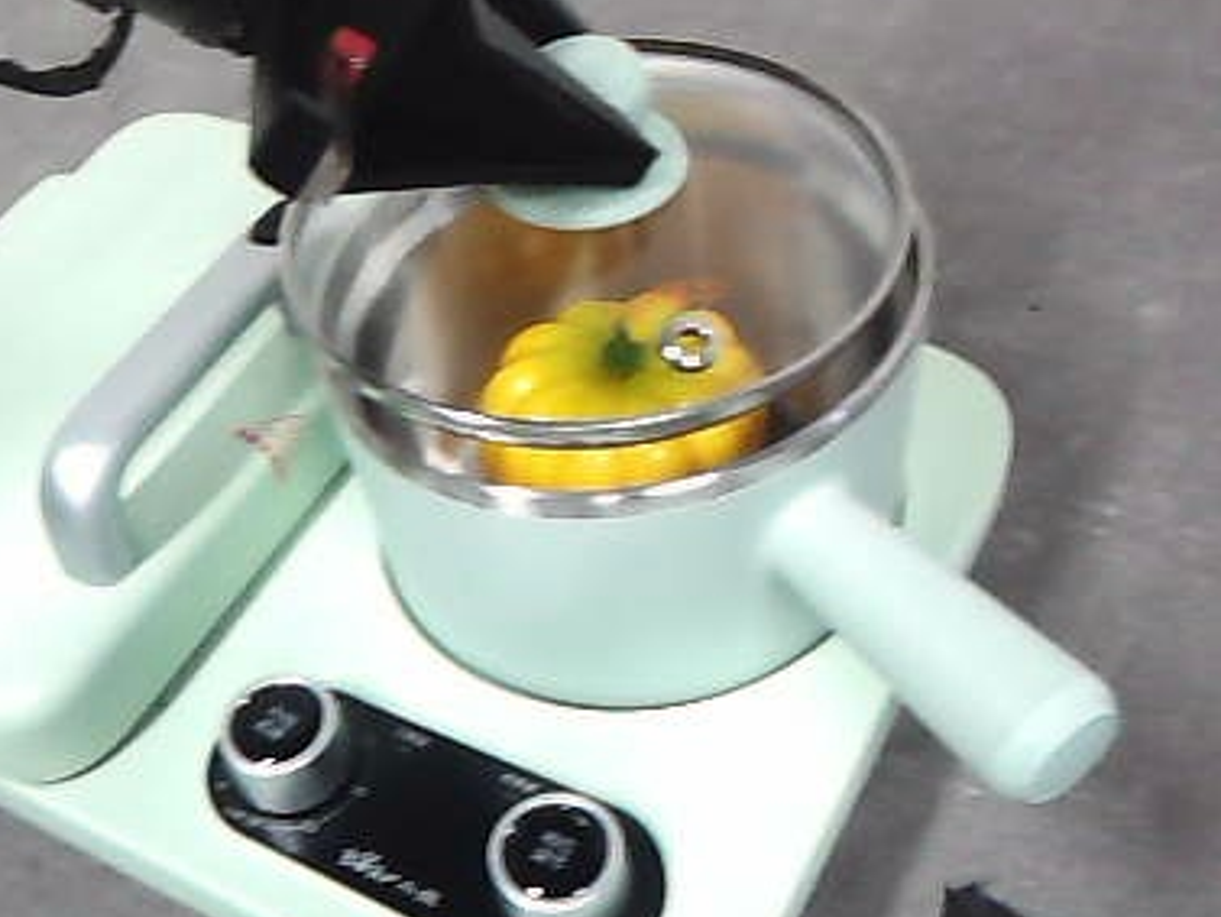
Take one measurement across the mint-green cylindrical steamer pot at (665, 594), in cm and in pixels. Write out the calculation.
Real span ≈ 14.3 cm
Edges: (401, 596), (910, 395)
Span in the image = √((910 - 401)² + (596 - 395)²) = 547 px
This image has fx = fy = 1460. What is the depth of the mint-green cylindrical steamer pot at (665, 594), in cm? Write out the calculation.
Distance = focal length · real span / span in the image = 1460 · 14.3 / 547 = 38.2 cm
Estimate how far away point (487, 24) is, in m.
0.330
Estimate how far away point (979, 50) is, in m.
0.626
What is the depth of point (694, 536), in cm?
33.8
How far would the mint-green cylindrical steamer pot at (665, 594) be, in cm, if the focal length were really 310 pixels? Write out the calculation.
Distance = focal length · real span / span in the image = 310 · 14.3 / 547 = 8.1 cm
